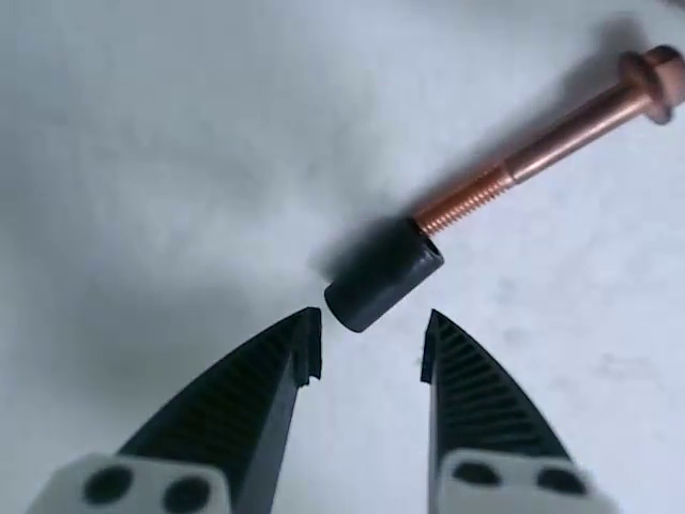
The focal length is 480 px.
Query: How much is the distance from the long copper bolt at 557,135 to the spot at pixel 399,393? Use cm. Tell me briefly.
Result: ~10.2 centimetres
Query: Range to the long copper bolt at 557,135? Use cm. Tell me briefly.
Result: 13.4 centimetres, roughly.
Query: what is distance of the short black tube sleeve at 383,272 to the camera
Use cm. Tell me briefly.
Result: Looks like 14.8 centimetres.
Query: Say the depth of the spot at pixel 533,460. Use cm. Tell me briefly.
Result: 7.9 centimetres from the camera.
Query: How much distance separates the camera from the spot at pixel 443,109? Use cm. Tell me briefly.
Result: Close to 13.8 centimetres.
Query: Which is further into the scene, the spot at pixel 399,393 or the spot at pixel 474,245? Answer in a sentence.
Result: The spot at pixel 399,393 is further away.
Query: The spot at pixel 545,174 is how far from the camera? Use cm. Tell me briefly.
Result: Roughly 14.3 centimetres from the viewpoint.
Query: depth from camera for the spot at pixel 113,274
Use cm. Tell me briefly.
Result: Somewhere near 16.3 centimetres.
